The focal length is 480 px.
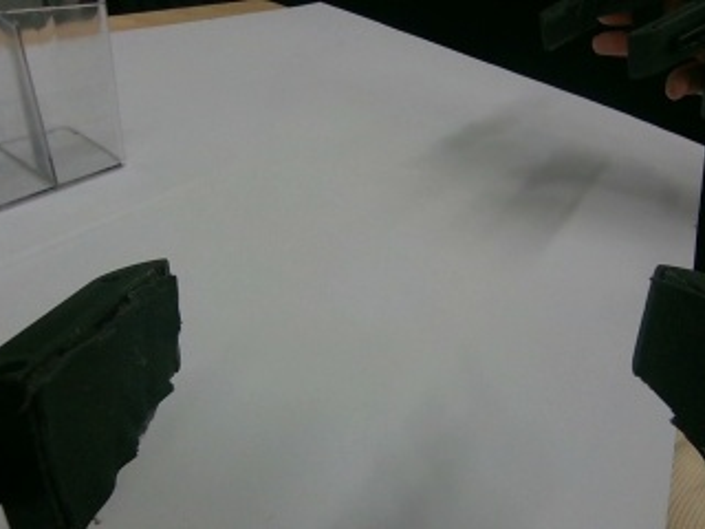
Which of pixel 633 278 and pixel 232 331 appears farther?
pixel 633 278

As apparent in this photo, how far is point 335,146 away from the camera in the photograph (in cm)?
34.3

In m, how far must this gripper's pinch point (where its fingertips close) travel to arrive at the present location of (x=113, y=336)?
0.064

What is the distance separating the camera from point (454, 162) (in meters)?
0.359

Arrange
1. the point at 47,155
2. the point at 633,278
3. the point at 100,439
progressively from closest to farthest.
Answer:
the point at 100,439, the point at 47,155, the point at 633,278

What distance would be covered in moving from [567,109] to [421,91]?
16.4 cm

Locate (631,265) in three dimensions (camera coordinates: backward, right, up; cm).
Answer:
(-29.5, 17.5, -0.1)

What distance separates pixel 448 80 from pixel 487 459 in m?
0.421

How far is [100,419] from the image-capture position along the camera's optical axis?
0.219 feet

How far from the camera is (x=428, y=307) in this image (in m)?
0.233

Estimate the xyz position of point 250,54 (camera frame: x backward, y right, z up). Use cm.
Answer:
(-45.5, -9.7, 20.0)

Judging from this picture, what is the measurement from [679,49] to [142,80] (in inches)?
13.97

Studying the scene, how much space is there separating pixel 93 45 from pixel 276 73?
218 millimetres

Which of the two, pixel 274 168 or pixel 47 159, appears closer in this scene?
pixel 47 159

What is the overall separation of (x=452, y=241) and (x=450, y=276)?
3.3cm

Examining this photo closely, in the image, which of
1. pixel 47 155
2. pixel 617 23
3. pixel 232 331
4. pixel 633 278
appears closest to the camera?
pixel 232 331

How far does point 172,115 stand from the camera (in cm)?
33.6

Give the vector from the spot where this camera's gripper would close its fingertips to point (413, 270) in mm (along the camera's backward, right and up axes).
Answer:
(-141, 21, 5)

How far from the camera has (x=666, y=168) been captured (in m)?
0.428

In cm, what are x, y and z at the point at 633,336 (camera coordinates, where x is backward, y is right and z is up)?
(-24.5, 14.6, -3.7)

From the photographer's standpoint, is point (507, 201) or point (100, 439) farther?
point (507, 201)

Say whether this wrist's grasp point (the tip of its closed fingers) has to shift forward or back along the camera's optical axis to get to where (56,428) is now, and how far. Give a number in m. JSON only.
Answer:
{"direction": "back", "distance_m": 0.055}

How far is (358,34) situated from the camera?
56.9cm

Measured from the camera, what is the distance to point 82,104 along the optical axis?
9.43 inches

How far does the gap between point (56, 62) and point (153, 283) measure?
0.644ft

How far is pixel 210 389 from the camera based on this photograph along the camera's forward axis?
180mm

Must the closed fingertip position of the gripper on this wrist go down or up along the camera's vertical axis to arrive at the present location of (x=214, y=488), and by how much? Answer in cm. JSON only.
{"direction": "down", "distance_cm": 6.4}
